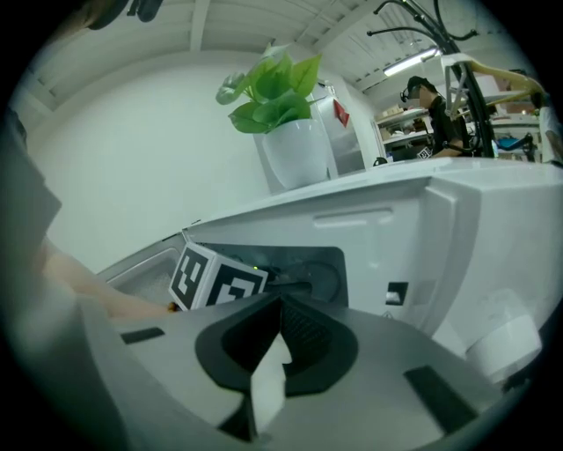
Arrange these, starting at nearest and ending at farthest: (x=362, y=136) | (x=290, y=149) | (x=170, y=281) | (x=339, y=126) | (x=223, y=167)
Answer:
1. (x=290, y=149)
2. (x=170, y=281)
3. (x=339, y=126)
4. (x=223, y=167)
5. (x=362, y=136)

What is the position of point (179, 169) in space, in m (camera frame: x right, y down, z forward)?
(-0.664, -0.361, 0.701)

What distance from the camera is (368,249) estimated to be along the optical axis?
0.065 metres

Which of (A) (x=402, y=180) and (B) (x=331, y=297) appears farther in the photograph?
(B) (x=331, y=297)

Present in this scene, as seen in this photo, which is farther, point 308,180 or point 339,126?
point 339,126

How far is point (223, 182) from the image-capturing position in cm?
85.2

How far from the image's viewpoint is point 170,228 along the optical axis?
70.5cm

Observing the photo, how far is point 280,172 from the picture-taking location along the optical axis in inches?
7.24

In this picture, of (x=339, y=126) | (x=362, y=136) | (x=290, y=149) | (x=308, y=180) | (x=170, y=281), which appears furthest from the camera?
(x=362, y=136)

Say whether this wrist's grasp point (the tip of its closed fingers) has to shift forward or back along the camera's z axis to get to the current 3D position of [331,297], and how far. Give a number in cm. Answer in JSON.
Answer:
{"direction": "forward", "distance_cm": 12.5}

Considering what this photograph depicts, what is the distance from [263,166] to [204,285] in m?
0.952

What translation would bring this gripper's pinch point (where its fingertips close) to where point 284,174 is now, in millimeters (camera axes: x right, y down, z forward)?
(11, -124, 75)

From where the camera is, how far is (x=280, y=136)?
14.6 cm

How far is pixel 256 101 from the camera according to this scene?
13.3 cm

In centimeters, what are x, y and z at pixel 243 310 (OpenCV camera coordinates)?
(-2.4, 5.3, 7.3)

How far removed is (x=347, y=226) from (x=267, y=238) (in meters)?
0.064

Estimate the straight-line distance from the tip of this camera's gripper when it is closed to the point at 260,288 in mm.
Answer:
35

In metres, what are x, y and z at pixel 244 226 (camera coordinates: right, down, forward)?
(-0.035, 0.002, 0.122)

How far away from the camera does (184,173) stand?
28.38 inches

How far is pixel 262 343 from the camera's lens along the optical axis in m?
0.076

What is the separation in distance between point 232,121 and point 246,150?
873 mm

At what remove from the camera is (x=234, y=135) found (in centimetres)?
85.1

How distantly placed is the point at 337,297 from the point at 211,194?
2.945 ft

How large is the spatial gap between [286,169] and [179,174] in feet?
2.916

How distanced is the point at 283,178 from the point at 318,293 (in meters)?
0.232

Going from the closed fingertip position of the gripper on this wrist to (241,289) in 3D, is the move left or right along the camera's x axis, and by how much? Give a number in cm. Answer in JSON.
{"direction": "left", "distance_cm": 3.2}

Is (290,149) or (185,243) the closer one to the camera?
(290,149)
